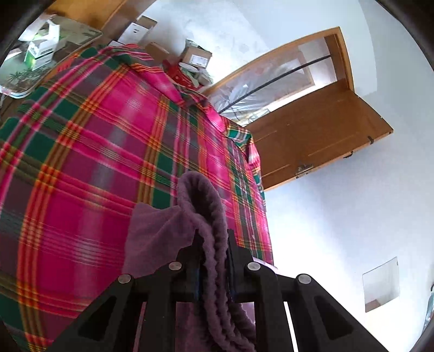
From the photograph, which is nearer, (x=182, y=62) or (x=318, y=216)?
(x=182, y=62)

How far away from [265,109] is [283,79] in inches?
18.96

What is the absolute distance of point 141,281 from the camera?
69 mm

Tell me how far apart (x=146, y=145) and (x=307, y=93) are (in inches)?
84.59

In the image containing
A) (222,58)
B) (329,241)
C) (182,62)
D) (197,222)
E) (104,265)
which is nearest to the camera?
(197,222)

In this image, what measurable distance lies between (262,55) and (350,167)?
1317 mm

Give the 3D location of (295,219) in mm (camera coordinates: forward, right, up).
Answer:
(1462, 772, -280)

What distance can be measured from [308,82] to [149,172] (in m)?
2.195

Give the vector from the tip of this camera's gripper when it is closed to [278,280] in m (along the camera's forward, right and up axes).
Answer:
(-0.060, 0.032, -0.011)

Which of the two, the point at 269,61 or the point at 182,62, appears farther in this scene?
the point at 269,61

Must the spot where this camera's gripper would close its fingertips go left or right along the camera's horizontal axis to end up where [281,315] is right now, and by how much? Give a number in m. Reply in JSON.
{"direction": "right", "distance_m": 0.025}

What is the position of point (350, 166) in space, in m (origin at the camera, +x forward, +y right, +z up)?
(1.219, 1.328, 0.234)

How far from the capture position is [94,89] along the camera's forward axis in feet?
0.649

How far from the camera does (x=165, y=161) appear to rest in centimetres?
29.9

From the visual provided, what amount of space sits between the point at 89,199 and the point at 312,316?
8.99 inches

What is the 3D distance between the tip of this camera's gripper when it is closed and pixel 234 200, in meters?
0.341

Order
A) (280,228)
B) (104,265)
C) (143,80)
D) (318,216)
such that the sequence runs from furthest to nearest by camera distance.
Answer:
1. (280,228)
2. (318,216)
3. (143,80)
4. (104,265)

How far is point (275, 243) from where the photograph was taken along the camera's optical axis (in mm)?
1507

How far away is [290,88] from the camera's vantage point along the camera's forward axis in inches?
62.12

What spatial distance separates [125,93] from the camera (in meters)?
0.262

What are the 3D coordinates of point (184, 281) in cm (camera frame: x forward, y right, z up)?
(7.4, -1.5, -4.6)

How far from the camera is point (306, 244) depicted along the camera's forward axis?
4.304ft

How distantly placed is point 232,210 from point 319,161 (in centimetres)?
116.5

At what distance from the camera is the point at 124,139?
23.4cm

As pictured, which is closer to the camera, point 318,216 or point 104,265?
point 104,265

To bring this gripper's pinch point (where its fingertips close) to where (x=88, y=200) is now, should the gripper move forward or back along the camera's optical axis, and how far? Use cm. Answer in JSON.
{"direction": "forward", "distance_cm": 2.9}

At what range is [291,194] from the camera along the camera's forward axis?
61.93 inches
